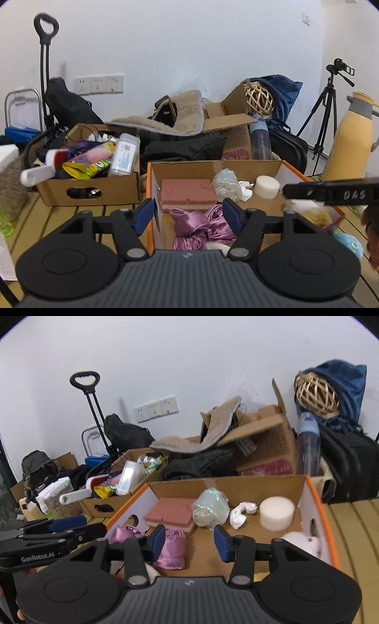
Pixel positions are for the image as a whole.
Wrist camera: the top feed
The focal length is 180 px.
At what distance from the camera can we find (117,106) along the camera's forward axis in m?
0.784

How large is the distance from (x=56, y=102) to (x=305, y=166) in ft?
2.863

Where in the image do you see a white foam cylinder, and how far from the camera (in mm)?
(267,186), 362 mm

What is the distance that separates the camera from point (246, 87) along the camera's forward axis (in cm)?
80.1

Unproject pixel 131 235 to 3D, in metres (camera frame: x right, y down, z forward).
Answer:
(-0.026, 0.035, 0.072)

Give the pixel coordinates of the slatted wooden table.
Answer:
[69, 214]

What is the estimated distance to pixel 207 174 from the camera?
0.371m

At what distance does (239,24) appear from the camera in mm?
726

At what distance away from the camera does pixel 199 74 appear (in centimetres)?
81.2

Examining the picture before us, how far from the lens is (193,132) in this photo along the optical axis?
440 mm

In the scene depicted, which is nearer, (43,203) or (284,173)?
(43,203)

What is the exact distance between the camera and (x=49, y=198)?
0.262 m

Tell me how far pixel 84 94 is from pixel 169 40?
0.483m

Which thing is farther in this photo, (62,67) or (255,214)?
(62,67)

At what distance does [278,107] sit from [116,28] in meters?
0.874

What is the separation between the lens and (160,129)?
0.454m

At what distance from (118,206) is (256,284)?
31.8cm

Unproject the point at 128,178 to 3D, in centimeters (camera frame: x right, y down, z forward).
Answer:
(-10.5, 3.5, 29.4)

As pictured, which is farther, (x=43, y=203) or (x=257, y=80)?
(x=257, y=80)

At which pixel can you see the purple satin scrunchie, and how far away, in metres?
(201, 227), 0.229 metres

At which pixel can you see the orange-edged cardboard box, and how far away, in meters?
[258,166], 0.394 meters

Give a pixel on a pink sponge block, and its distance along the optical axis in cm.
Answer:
[189, 194], 32.0 cm
